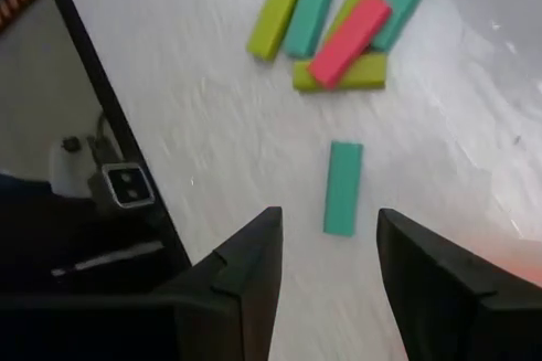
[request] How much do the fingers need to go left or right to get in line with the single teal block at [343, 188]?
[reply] Right: 1.1 in.
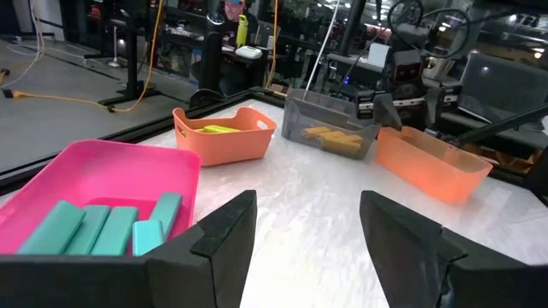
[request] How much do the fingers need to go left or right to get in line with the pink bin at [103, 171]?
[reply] Left: 7.8 in.
